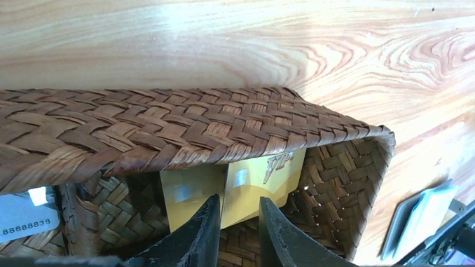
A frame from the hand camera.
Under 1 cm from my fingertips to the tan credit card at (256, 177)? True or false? False
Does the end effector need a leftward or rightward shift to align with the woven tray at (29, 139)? left
